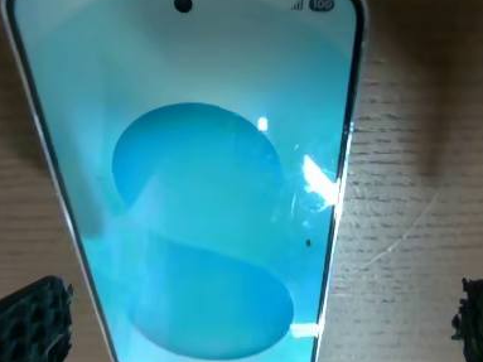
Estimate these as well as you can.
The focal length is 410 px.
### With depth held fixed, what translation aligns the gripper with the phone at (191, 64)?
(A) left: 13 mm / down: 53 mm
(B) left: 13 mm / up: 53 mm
B

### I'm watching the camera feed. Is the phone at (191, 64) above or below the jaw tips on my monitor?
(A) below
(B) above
B

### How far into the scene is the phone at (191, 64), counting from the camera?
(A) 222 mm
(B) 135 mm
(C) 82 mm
C

